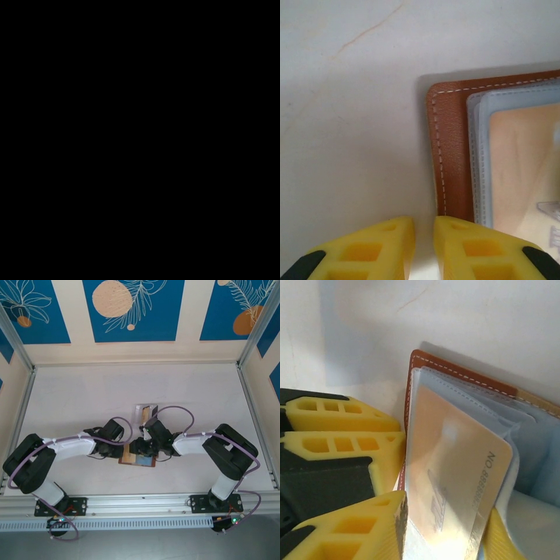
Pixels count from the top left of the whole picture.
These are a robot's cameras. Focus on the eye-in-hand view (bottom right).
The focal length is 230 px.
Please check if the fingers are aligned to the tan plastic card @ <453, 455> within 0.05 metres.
yes
